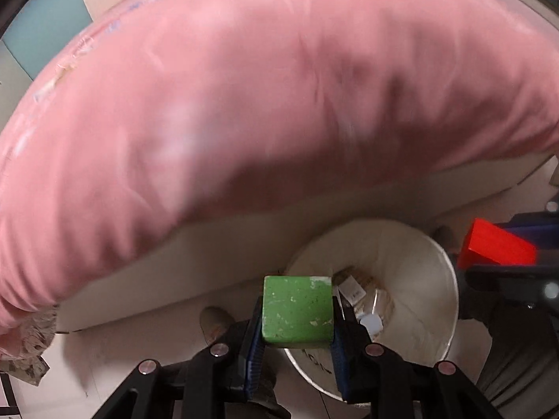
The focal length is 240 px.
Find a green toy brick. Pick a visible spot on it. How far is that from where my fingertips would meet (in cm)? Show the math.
Where the fingertips would meet: pixel (299, 308), depth ≈ 13.1 cm
Green toy brick: pixel (297, 314), depth ≈ 9.7 cm
Ahead = object depth − fingertip depth = 9.7 − 13.1 = -3.4 cm
Right of the fingertips ≈ 0.0 cm
Down from the fingertips ≈ -0.6 cm
Straight-line distance = √(ahead² + right² + down²) = √((-3.4)² + 0.0² + (-0.6)²) = 3.5 cm
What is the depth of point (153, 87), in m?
0.061
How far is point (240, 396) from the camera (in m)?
0.064
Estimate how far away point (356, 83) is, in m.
0.073
